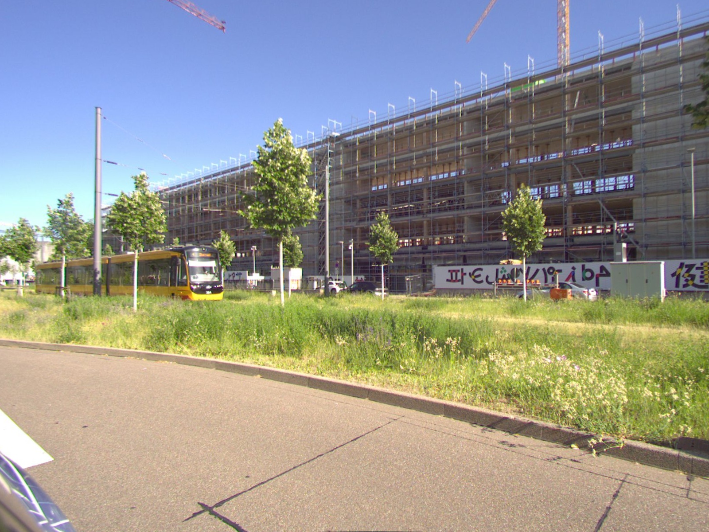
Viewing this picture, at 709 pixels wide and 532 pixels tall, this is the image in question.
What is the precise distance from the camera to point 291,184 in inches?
454

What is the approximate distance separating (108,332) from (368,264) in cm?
5453

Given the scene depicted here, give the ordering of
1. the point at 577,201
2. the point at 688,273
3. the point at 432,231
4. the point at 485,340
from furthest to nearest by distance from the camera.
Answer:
the point at 432,231, the point at 577,201, the point at 688,273, the point at 485,340

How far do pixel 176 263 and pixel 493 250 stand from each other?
31176 millimetres

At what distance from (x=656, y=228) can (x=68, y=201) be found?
41.9m

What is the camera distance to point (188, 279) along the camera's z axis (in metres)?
26.1

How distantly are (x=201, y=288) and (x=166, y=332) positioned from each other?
18051 mm

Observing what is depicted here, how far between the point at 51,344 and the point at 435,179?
51036mm

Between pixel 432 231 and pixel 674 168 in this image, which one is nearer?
pixel 674 168

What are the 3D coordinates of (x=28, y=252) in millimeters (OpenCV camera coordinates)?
(-23131, -951, 32503)

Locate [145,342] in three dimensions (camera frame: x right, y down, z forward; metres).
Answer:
(-4.23, 1.51, 9.18)

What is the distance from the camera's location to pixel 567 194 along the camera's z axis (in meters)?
48.4

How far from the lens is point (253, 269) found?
66.0 meters

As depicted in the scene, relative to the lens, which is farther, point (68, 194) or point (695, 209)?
point (695, 209)

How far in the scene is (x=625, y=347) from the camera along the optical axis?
847 centimetres

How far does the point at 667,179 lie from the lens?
1373 inches

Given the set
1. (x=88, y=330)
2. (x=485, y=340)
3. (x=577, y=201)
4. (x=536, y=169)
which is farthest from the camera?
(x=536, y=169)

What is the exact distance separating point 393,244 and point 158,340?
2137 centimetres

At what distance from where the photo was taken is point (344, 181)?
200ft

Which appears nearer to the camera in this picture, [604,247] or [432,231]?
[604,247]

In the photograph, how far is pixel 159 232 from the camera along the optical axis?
18754 millimetres

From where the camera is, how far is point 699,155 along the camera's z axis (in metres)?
33.4

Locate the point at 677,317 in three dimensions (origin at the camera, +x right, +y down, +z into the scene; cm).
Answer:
(995, 154, 1315)
